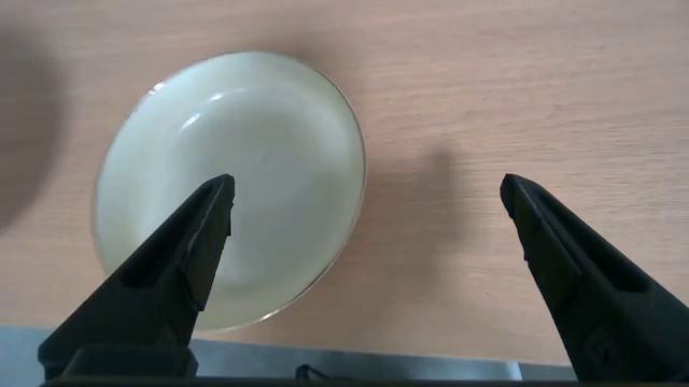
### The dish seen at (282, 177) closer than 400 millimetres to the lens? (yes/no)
Yes

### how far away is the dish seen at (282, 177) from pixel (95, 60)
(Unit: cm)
21.2 centimetres

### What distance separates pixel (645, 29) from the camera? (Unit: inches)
8.0 inches

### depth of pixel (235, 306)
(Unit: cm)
17.9 centimetres

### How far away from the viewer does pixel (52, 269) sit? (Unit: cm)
21.9 centimetres

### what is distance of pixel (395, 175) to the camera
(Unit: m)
0.199 metres

